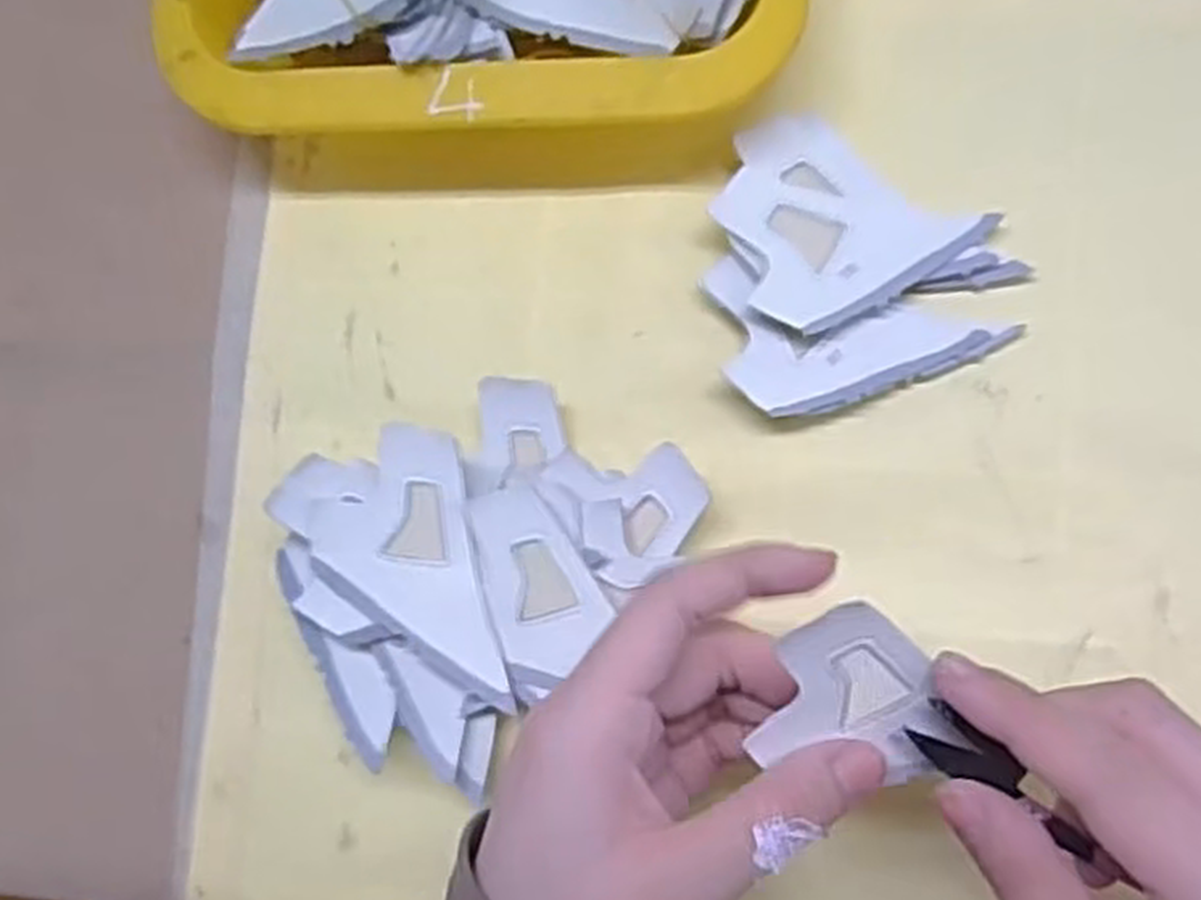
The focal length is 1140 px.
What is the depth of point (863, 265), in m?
0.337
